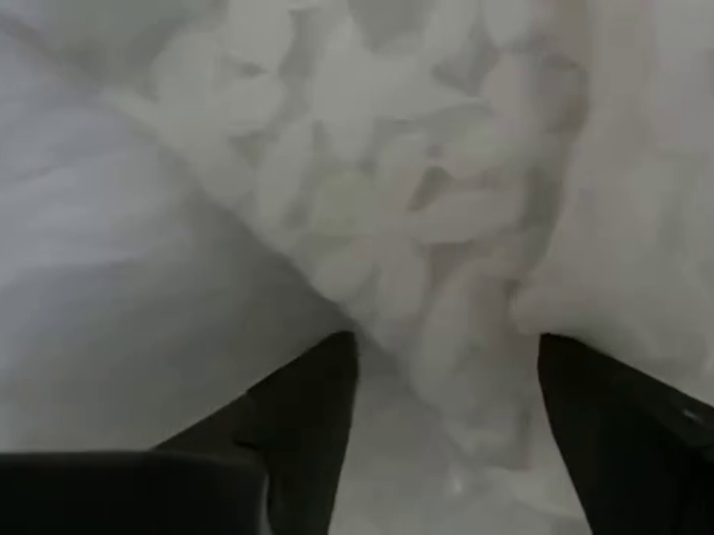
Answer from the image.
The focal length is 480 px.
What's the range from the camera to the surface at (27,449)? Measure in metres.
0.089
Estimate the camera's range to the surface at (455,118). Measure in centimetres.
9.4
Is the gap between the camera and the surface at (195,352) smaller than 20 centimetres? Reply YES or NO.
YES
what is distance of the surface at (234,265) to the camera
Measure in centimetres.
8.9
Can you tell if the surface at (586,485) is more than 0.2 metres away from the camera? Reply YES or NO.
NO
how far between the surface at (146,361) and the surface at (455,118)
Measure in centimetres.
7.4
